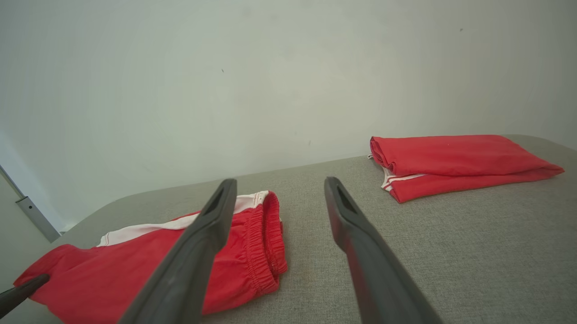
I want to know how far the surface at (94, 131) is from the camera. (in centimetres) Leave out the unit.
68.8
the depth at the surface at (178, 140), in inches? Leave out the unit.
25.5
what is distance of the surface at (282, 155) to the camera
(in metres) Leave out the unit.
0.614
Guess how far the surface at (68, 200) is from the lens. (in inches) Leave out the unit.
33.5
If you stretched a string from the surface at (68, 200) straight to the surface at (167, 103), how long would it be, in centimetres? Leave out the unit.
67.2
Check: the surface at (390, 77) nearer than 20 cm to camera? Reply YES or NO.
NO
